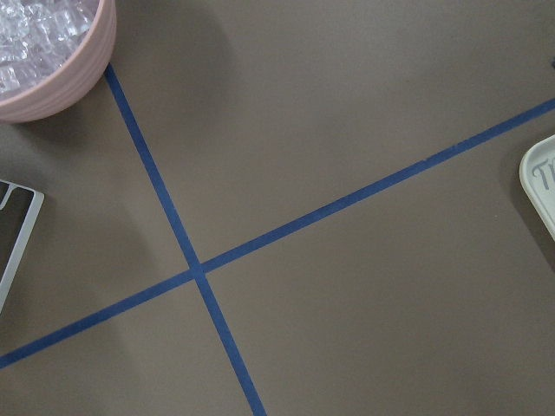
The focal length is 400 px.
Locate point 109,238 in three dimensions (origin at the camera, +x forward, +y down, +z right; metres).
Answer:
(0.375, 0.026, -0.156)

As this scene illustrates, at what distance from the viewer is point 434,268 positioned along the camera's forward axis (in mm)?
372

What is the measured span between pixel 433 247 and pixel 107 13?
1.132 ft

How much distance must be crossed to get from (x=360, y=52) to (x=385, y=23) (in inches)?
1.61

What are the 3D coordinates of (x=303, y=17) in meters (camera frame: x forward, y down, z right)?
(0.407, -0.194, 0.026)

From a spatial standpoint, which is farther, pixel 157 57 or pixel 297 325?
pixel 157 57

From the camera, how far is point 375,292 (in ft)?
1.210

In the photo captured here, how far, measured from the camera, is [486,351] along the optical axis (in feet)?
1.185

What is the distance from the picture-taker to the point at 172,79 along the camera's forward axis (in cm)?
39.6

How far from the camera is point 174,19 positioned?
0.407 metres

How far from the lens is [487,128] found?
390mm

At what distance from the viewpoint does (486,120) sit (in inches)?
15.38

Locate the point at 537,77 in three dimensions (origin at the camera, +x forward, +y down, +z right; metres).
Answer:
(0.396, -0.131, 0.256)

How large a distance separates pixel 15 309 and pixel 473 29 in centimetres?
51.5

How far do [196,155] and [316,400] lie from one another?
0.817ft

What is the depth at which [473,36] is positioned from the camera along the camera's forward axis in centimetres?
40.3

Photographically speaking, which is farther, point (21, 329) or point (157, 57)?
point (157, 57)

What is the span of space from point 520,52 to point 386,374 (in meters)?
0.340

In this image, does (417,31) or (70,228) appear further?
(417,31)

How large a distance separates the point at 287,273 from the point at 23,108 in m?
0.255

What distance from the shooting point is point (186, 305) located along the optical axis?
36.7 centimetres
